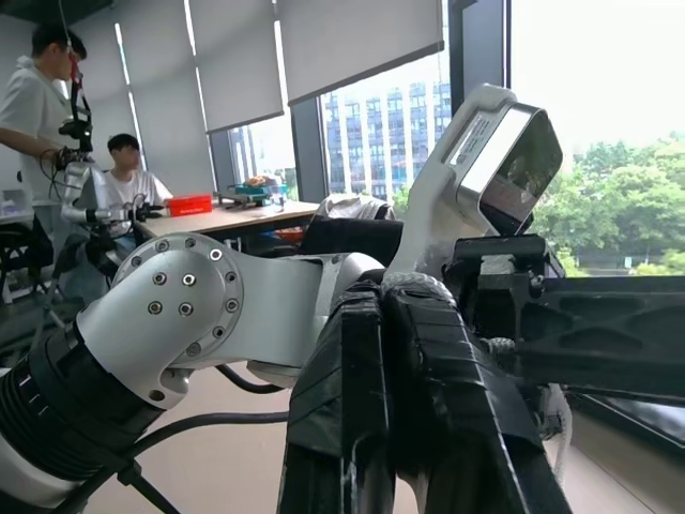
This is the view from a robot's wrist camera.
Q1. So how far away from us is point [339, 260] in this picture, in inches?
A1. Estimated at 6.8in.

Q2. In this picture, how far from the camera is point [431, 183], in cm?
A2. That's 14.6cm.

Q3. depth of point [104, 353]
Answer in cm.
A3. Roughly 16.3cm.

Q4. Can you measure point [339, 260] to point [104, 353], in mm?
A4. 100mm

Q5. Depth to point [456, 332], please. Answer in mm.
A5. Maybe 68mm.

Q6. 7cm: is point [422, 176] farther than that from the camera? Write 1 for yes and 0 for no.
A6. 1

